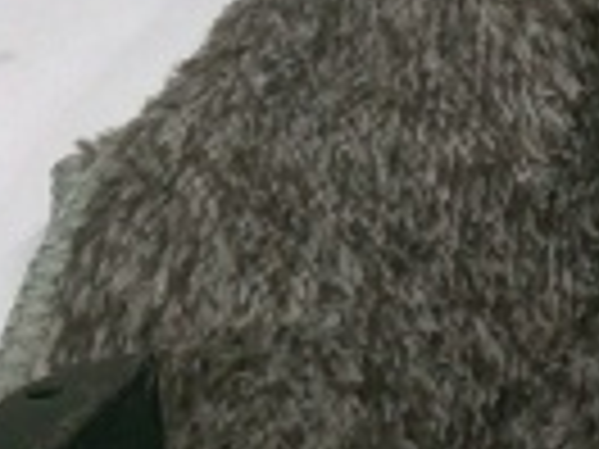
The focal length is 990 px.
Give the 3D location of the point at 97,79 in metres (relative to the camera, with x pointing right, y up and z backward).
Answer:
(-0.037, 0.027, -0.209)

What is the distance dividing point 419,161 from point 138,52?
78 millimetres

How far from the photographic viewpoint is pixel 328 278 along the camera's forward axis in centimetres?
14.4

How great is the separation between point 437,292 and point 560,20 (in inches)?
2.02

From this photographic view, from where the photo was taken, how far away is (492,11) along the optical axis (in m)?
0.16

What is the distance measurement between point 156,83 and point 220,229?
67 mm

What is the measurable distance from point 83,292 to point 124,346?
0.01 meters

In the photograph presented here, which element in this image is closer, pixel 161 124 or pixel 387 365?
pixel 387 365

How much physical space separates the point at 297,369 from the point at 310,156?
0.04 meters

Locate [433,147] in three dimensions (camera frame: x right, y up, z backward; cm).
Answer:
(2.1, 1.2, -15.5)

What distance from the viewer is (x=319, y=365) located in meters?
0.14

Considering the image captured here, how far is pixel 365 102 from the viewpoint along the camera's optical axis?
0.16 meters

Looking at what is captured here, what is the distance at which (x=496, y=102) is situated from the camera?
15.6 cm

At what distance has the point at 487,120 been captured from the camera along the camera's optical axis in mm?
155

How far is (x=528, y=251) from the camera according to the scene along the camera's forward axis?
0.473ft

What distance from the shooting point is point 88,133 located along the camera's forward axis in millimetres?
202

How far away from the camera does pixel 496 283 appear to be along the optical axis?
0.14m

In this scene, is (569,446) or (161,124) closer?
(569,446)

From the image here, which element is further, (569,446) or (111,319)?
(111,319)

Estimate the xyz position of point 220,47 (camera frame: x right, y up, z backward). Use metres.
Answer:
(-0.011, 0.027, -0.166)
